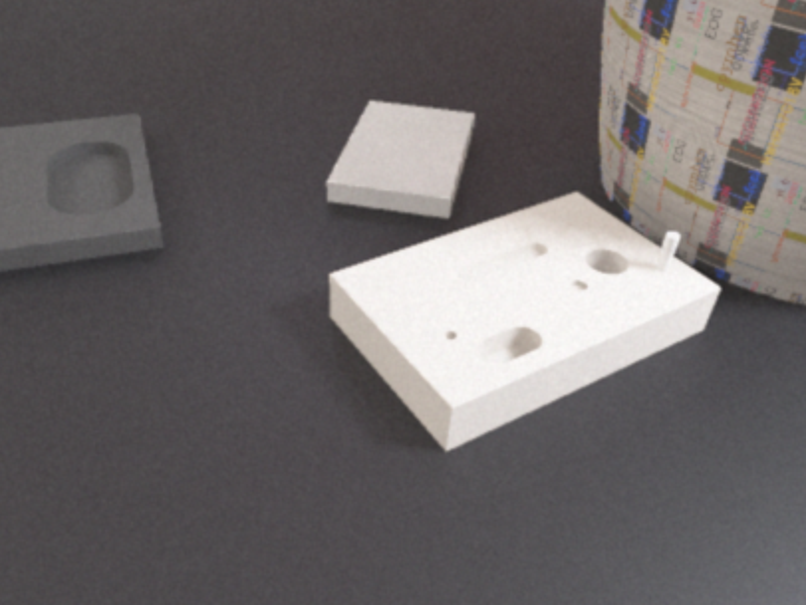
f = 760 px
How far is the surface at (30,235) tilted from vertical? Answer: 88 degrees
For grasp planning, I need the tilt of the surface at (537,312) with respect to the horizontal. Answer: 0 degrees
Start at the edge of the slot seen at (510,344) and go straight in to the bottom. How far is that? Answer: 1.0 centimeters
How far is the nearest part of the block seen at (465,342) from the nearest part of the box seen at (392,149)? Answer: 3.8 centimeters
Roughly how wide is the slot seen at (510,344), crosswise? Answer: 1.4 centimeters
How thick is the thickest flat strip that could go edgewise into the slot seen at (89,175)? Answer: 4.1 centimeters
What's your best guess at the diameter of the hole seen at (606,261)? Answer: 1.9 centimeters
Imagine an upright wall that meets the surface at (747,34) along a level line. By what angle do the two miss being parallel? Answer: 6 degrees
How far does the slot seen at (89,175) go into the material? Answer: 0.8 centimeters
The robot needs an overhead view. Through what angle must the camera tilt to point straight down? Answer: 51 degrees
